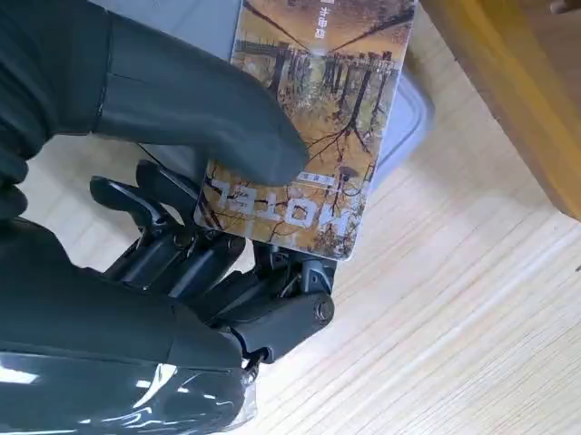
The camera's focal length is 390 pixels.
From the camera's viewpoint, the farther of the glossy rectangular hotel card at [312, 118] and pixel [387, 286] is pixel [387, 286].
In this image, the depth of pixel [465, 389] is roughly 219 mm.
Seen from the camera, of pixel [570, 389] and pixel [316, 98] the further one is pixel [570, 389].
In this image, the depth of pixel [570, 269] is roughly 198 mm.
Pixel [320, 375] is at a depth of 205 mm.
